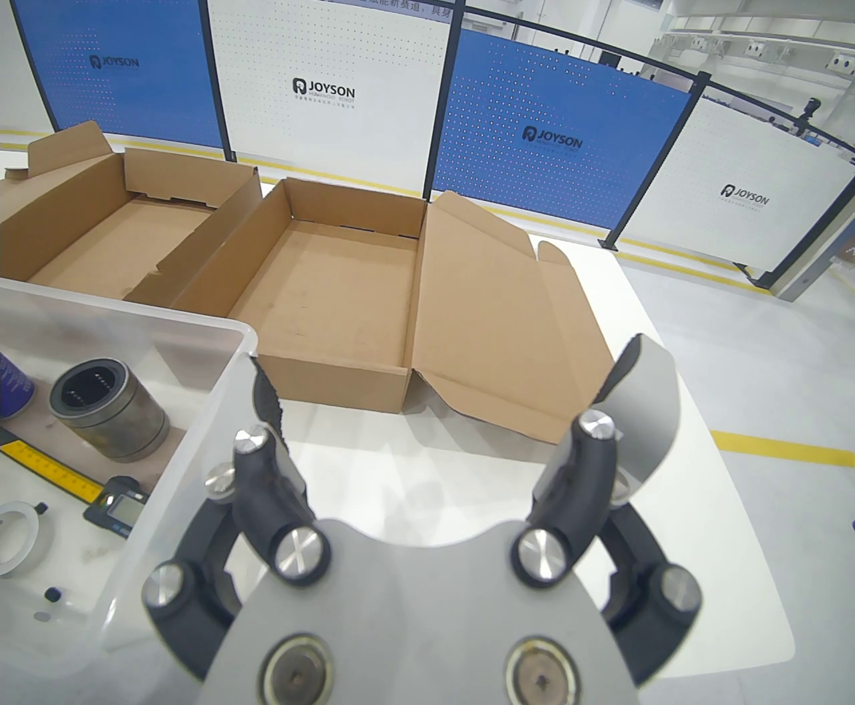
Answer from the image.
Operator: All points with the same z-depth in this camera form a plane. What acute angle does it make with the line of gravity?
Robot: Around 49°.
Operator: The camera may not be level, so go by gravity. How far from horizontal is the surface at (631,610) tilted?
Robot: Around 86°.
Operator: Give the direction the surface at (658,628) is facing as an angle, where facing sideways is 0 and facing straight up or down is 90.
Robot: Around 76°.
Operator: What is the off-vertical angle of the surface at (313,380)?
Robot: Around 1°.
